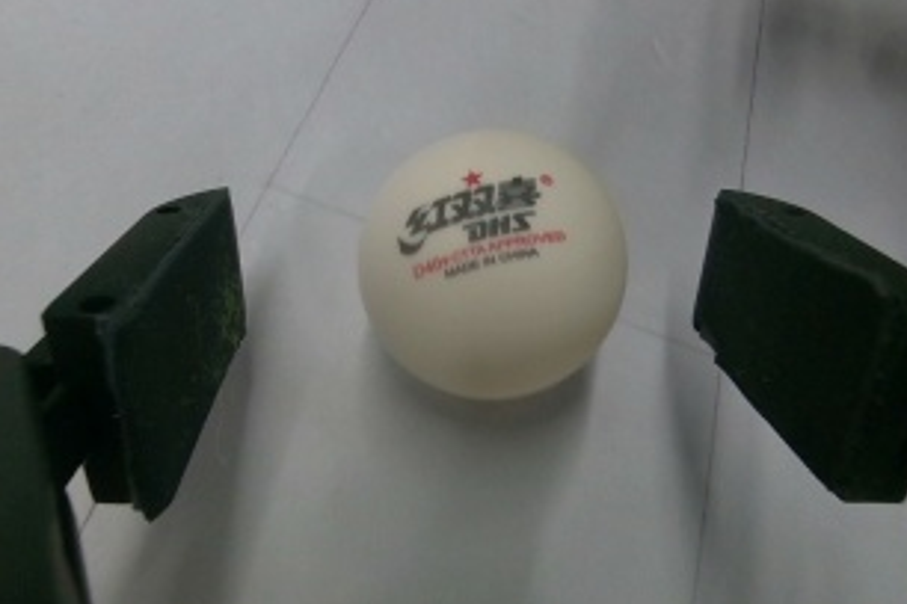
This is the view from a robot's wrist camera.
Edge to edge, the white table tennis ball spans 3.6 cm.
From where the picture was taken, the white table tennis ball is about 7.8 cm away.
